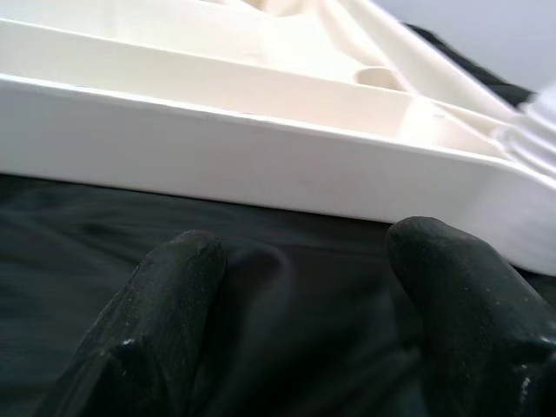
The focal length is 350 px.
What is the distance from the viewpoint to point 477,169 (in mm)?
102

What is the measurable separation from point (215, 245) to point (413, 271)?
0.048 meters

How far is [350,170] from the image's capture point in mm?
106

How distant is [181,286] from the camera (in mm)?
68

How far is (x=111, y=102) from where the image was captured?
9.2 cm

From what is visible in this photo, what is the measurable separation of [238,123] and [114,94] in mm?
33

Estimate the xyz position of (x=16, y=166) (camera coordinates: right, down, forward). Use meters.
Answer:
(-0.084, -0.012, 0.112)

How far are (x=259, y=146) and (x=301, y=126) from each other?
0.013 meters

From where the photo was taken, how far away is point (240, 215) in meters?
0.121

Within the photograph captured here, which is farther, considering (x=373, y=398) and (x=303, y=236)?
(x=303, y=236)

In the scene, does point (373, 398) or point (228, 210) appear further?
point (228, 210)

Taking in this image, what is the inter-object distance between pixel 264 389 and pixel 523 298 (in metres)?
0.056

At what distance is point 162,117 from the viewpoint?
0.096 m

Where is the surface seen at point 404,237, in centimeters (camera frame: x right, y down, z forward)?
(3.3, 0.9, 9.1)

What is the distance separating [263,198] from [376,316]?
0.162ft

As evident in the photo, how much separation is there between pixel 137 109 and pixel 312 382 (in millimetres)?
82

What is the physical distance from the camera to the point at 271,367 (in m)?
0.084

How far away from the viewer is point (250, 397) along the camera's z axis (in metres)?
0.078

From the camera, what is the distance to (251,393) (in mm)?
79

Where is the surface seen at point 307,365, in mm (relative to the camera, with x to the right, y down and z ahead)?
(7, 39, 85)
